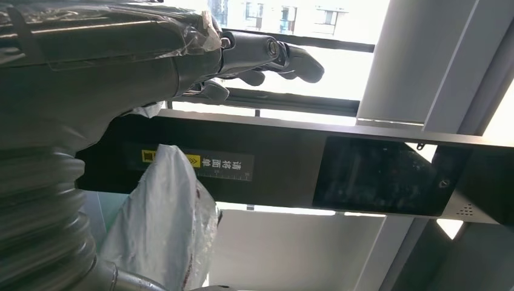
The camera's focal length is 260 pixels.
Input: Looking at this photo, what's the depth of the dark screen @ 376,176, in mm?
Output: 429 millimetres
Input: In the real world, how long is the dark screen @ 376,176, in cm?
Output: 23.3 centimetres
